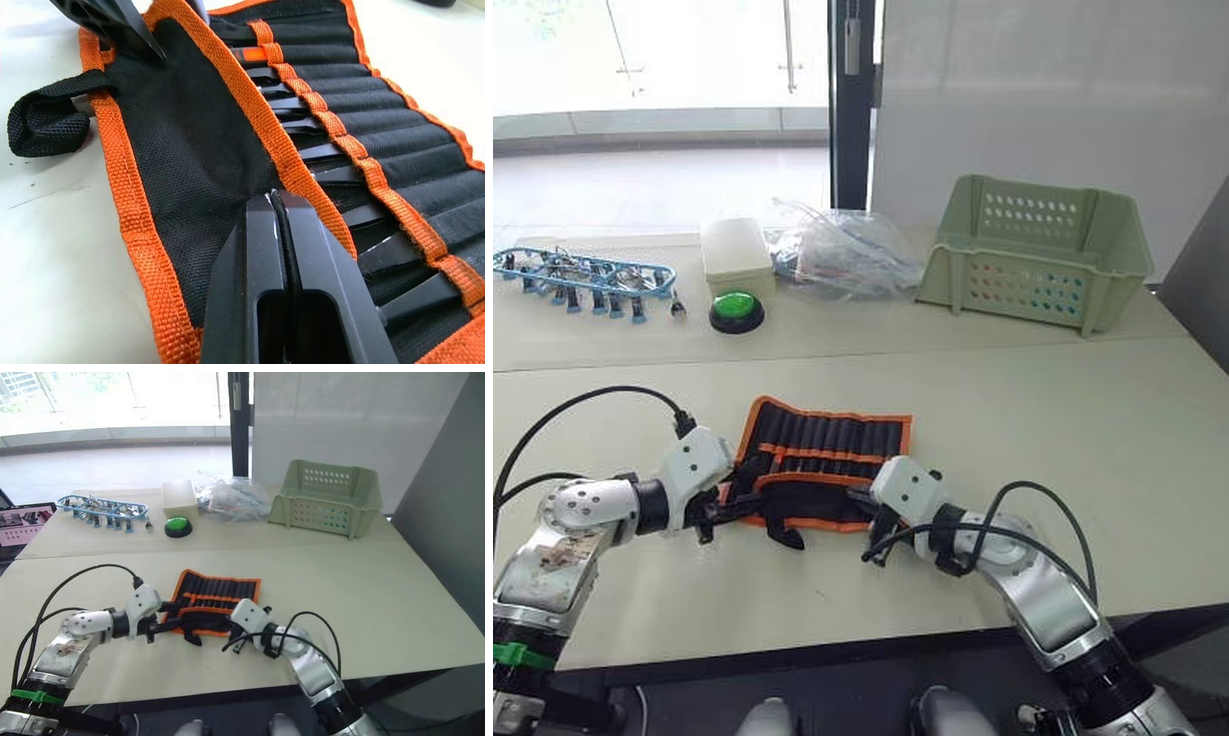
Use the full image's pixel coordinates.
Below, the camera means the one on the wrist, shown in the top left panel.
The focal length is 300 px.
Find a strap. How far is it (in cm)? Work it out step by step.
Pixel: (45, 121)
Edge pixels: (51, 85), (73, 151)
Apparent span = sqrt((73 - 51)^2 + (151 - 85)^2) = 70 px
Actual span ≈ 2.6 cm
Depth = focal length * actual span / apparent span = 300 * 2.6 / 70 = 11.1 cm
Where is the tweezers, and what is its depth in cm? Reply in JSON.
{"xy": [333, 148], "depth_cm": 13.2}
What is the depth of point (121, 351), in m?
0.078
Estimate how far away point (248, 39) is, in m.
0.164
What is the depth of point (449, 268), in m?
0.097
